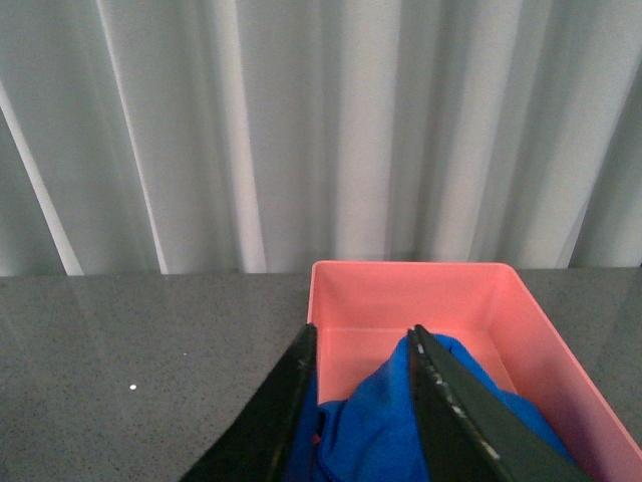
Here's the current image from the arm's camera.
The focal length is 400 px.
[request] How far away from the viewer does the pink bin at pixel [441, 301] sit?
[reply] Looks like 51.9 centimeters.
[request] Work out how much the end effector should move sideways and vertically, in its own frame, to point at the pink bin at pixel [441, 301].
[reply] It's 14.7 centimeters right and 25.3 centimeters down in the gripper's frame.
